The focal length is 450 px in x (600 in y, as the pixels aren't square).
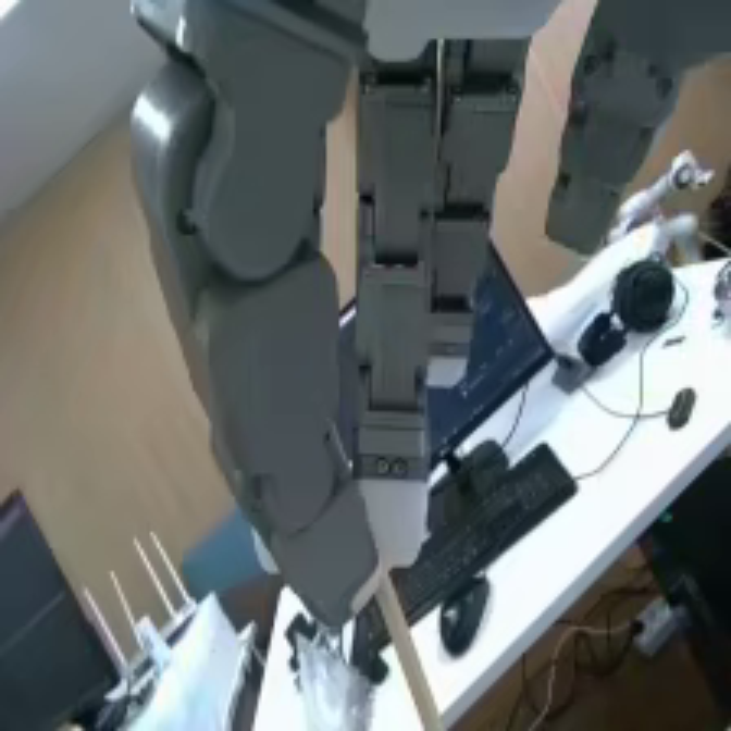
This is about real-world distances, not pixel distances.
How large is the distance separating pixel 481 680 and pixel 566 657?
1.095 metres

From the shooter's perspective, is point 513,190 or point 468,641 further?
point 513,190

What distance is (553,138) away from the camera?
8.348ft

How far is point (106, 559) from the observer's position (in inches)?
103.55

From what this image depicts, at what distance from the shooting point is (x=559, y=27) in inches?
100.25

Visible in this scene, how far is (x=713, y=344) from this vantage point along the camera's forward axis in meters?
0.728

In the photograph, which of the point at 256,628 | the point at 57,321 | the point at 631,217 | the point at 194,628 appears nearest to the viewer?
the point at 194,628

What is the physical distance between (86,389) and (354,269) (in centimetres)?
165.9

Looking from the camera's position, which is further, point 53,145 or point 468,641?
point 53,145

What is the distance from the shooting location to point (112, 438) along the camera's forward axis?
260.6 centimetres

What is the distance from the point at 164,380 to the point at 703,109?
3.447 m

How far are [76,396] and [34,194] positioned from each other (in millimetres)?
910

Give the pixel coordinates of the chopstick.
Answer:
[409,654]

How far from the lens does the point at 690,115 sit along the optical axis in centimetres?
269.2

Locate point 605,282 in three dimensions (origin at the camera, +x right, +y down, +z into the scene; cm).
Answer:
(53.1, -13.9, 100.4)

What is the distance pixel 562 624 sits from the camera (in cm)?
153.3

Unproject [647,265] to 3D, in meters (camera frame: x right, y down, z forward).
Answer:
(0.561, -0.149, 0.897)

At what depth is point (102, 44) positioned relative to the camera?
2.130 metres
